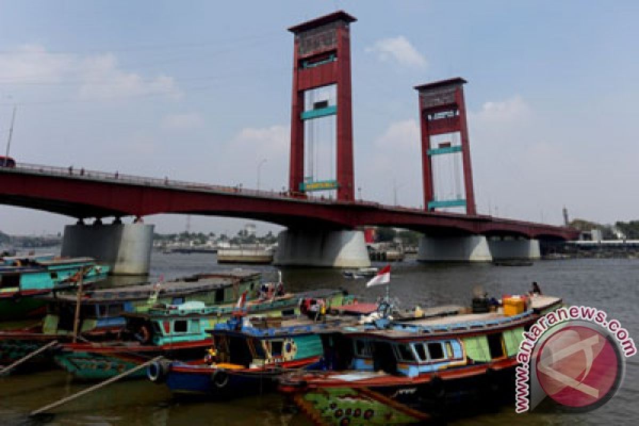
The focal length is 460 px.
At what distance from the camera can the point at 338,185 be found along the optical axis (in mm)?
75500

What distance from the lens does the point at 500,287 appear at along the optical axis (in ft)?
164

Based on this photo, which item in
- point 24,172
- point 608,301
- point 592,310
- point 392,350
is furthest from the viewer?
point 24,172

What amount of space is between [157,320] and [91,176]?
3795cm

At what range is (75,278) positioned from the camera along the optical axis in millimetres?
30266

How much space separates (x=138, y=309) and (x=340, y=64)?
65085 mm

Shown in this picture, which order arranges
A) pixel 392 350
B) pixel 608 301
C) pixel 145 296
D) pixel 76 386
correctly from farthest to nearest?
pixel 608 301
pixel 145 296
pixel 76 386
pixel 392 350

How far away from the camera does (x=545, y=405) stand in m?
14.2

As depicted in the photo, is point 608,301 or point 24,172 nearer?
point 608,301

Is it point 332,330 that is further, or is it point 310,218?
point 310,218

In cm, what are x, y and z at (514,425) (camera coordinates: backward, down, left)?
(-1279, 589, -539)

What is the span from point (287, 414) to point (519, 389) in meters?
7.10

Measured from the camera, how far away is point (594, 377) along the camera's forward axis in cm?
1279

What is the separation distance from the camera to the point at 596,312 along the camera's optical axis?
9711 millimetres

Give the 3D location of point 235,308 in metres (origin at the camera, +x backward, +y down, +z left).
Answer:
(-19.03, 3.92, 3.48)

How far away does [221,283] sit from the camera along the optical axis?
1035 inches

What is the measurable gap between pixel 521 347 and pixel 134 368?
11.3 m

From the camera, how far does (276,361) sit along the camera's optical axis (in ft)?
47.9

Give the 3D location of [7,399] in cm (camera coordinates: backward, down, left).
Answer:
(-1425, 575, 964)

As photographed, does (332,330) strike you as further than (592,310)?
Yes

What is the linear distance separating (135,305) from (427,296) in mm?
26723

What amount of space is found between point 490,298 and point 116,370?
14.3 m

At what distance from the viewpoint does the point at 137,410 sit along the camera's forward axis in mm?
13633
